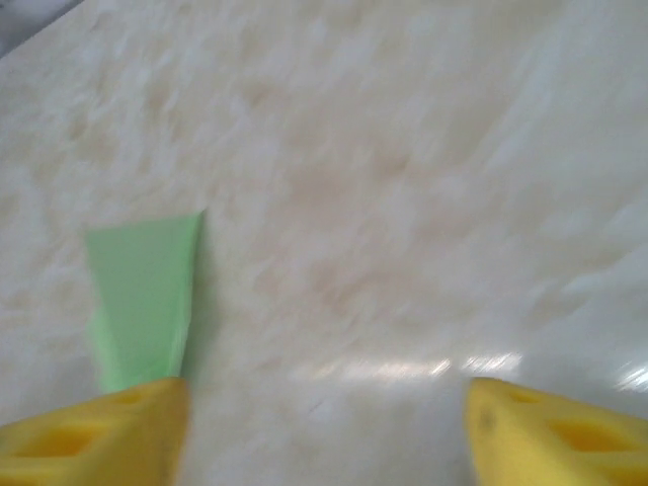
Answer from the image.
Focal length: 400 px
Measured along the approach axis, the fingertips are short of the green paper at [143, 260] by 23 centimetres.
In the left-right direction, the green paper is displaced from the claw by 15 centimetres to the left.
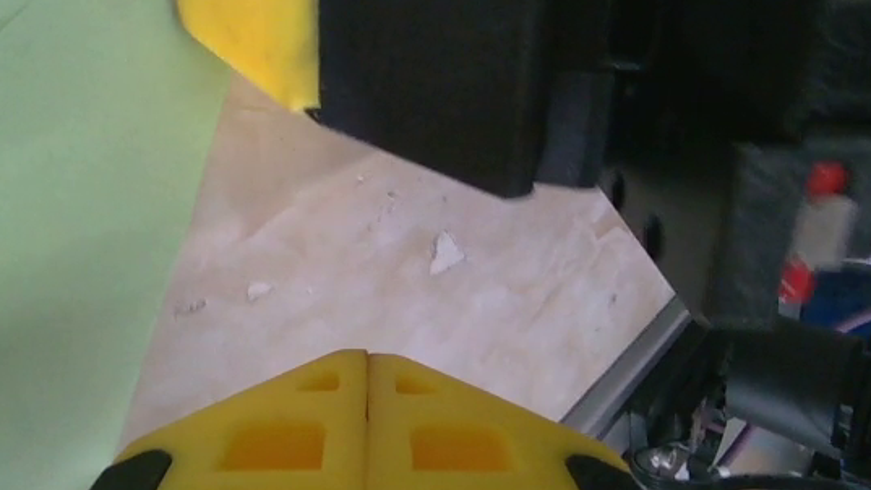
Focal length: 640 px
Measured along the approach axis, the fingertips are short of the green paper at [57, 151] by 3 centimetres.
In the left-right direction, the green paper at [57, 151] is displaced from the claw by 5 centimetres to the left.
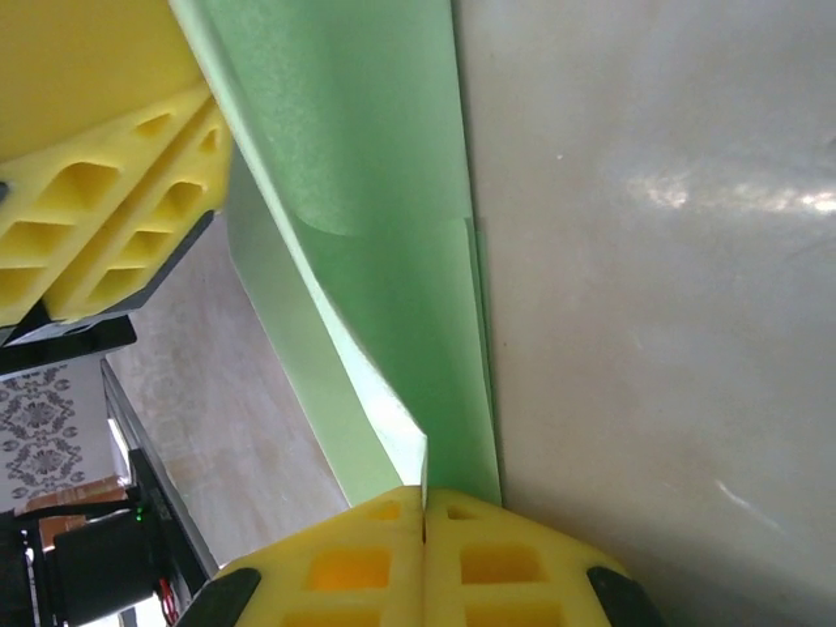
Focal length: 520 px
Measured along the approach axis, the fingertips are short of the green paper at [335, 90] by 1 centimetre.
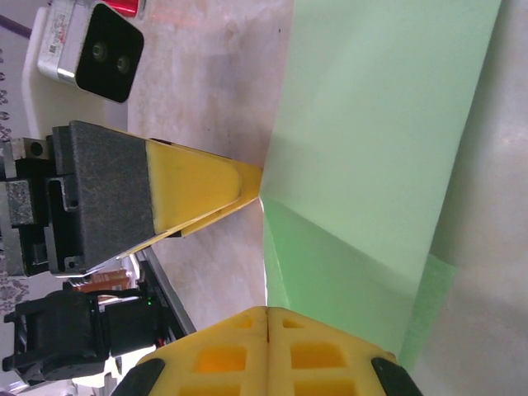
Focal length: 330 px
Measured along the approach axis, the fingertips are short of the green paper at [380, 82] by 6 centimetres.
